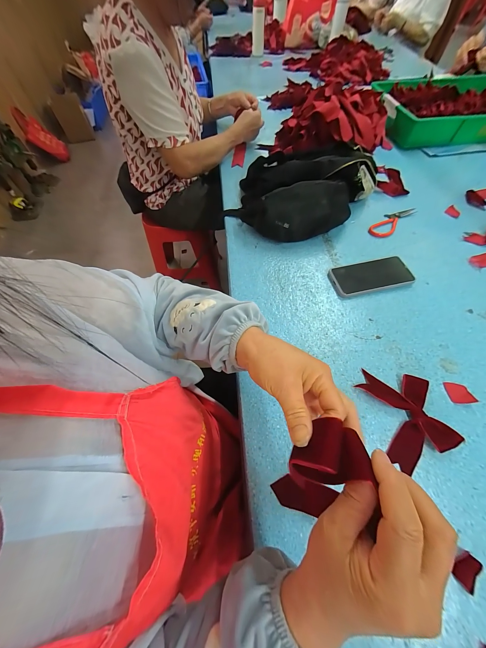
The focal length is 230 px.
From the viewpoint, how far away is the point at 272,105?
947 mm

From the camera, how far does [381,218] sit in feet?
1.94

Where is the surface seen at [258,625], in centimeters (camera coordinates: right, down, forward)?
(1.1, 22.7, 17.1)

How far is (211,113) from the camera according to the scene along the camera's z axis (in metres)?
0.86

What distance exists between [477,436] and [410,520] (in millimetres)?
331

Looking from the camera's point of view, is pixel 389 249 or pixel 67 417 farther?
pixel 389 249

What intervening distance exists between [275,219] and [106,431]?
1.642 feet

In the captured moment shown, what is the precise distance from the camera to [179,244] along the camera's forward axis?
1.50m

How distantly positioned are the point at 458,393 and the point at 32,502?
537 mm

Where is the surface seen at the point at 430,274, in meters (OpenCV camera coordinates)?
(0.406, -0.108, 0.493)

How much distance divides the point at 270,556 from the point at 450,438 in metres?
0.29

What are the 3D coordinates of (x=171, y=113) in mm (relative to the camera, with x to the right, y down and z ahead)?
(-187, -549, 594)

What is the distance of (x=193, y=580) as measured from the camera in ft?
1.02

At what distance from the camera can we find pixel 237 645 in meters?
0.17

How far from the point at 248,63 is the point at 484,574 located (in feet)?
6.75

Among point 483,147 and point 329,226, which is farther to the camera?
point 483,147

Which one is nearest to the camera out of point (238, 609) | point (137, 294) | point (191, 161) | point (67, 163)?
point (238, 609)

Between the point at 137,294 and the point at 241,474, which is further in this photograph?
the point at 241,474

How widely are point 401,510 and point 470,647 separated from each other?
0.29 metres

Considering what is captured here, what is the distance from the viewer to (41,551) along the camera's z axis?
0.495ft

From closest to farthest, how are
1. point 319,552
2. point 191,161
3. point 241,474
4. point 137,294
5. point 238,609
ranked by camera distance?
point 319,552, point 238,609, point 137,294, point 241,474, point 191,161

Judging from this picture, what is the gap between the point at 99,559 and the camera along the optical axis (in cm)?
17.5

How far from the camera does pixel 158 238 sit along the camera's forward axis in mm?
1011
